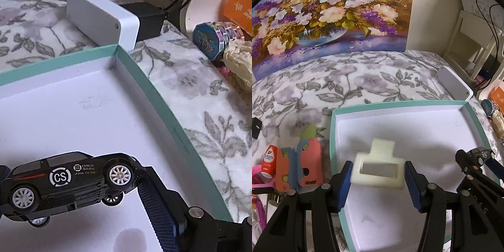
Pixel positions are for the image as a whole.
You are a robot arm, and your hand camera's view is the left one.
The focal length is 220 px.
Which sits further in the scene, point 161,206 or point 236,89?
point 236,89

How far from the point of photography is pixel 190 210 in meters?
0.082

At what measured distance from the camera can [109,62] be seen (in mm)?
224

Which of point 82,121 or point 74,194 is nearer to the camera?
point 74,194

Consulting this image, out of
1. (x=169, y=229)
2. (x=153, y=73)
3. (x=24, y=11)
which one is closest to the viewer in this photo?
(x=169, y=229)

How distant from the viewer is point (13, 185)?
82 mm

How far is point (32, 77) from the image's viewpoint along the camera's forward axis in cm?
18.9

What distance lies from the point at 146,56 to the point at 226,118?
0.392 feet

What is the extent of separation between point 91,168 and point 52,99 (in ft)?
0.404

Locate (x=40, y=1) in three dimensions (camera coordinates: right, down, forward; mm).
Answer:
(-135, -211, 301)

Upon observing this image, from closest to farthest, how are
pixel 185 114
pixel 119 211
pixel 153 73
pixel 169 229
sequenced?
1. pixel 169 229
2. pixel 119 211
3. pixel 185 114
4. pixel 153 73

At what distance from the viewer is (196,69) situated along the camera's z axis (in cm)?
26.0

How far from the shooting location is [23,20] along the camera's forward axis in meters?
0.264

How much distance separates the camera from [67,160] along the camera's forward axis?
0.319 feet

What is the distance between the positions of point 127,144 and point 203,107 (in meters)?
0.102

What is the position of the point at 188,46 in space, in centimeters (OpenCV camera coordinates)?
(9.4, -10.8, 28.5)

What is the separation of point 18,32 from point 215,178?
0.959 ft

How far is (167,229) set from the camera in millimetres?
79

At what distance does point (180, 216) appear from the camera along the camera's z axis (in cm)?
7.8

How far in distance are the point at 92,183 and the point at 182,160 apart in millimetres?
101

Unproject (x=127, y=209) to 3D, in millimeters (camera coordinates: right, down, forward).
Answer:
(3, 63, 157)

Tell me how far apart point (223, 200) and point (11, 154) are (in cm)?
17.2
